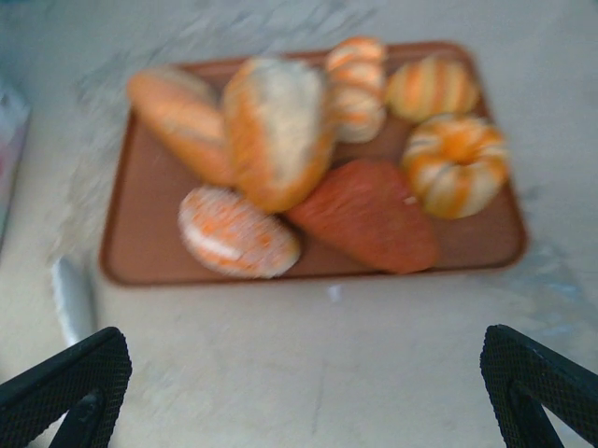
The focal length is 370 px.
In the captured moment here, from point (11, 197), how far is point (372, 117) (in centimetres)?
38.3

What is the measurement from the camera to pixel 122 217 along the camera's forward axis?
35.7 centimetres

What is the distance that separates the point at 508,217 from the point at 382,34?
0.264m

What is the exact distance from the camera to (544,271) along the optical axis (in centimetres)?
30.4

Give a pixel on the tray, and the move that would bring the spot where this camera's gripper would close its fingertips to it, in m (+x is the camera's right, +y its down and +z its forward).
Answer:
[467,238], offset (0.146, -0.018, 0.223)

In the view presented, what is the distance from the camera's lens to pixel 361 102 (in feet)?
1.108

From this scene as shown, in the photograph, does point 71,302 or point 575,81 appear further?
point 575,81

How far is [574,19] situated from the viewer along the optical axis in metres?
0.419

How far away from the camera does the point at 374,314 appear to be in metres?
0.302

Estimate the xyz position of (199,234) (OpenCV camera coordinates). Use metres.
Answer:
(-0.080, 0.010, 0.293)

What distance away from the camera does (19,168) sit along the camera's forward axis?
400 mm

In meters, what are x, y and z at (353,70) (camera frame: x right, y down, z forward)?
(0.052, -0.145, 0.349)

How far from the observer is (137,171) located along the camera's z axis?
37.9 cm

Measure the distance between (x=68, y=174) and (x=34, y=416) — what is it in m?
0.392

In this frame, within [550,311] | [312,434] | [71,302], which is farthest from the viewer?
[71,302]

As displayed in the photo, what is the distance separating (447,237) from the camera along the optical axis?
321 mm

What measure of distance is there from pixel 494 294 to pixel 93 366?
0.993 ft

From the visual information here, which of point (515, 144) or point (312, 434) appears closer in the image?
point (312, 434)

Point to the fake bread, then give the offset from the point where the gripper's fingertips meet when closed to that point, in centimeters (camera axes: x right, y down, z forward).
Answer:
[281,131], offset (-1.4, -9.9, 17.4)
